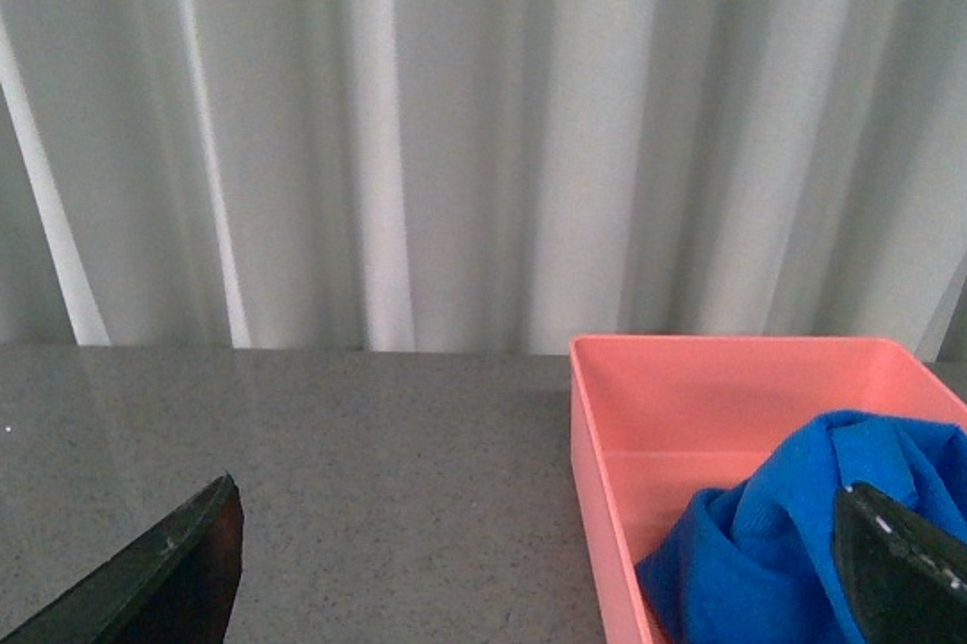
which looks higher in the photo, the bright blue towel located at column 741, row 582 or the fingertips the fingertips
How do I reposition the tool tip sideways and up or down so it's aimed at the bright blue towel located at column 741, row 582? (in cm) right 13.8 / down 23.2
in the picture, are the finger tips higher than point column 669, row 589 yes
